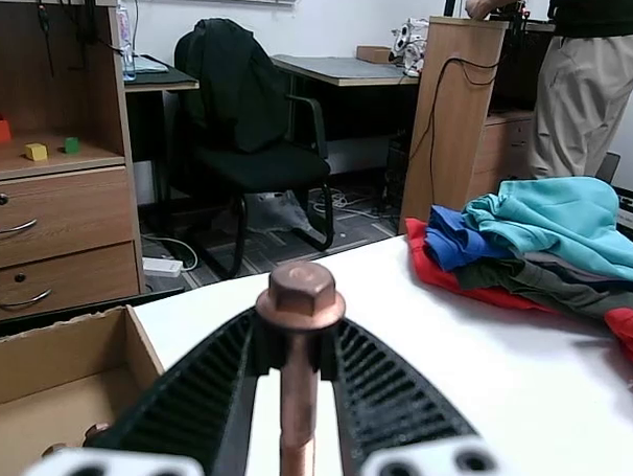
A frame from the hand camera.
The estimated depth of point [104, 182] from the camera is 106.9 centimeters.
Comparing point [599, 457] and the copper bolt seen at [298, 300], the more distant object is point [599, 457].
The Euclidean distance from the copper bolt seen at [298, 300] to point [322, 158] measures 185.0 centimeters.
The camera sees point [263, 443] at a depth of 31.2 centimeters.
The distance separating point [104, 182] and point [599, 457] is roughly 104.2 centimeters.
